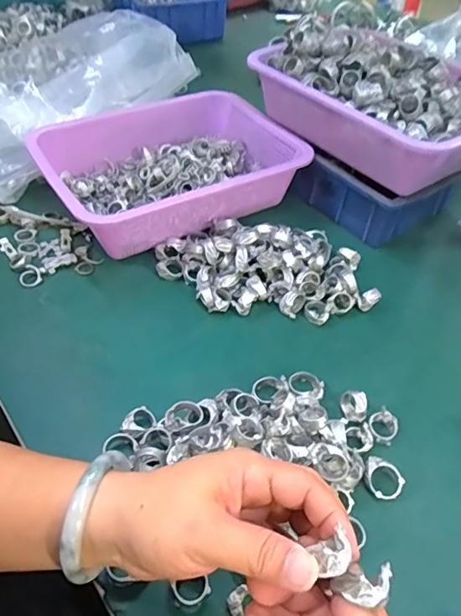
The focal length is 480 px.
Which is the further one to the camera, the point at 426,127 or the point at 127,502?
the point at 426,127

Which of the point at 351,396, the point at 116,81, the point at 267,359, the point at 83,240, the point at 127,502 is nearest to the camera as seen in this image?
the point at 127,502

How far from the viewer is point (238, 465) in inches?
9.75

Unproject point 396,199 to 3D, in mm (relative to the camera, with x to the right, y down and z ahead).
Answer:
(189, -123, 544)

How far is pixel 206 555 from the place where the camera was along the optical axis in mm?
220

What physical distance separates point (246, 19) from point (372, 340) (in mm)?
1022

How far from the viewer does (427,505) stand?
0.370 metres

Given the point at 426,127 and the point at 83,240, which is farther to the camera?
the point at 83,240

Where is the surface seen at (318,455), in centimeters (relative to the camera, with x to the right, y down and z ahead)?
(6.4, 10.8, 35.1)

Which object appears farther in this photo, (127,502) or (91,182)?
(91,182)

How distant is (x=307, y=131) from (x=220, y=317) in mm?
277

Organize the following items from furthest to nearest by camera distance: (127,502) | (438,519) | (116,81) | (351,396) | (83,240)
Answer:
(116,81) > (83,240) > (351,396) > (438,519) > (127,502)

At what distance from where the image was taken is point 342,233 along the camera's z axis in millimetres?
602

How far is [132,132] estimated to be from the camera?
658 mm

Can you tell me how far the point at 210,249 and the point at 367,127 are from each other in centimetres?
21.5

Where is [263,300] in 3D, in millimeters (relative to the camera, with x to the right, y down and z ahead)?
(35, -8, 509)

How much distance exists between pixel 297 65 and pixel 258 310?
0.293 meters

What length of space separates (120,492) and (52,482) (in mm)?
42

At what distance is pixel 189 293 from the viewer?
0.520 m

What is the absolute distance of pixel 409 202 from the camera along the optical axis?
1.812 feet

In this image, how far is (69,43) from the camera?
719 mm

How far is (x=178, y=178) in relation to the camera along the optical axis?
1.970 ft

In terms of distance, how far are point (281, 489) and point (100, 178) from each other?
0.497m
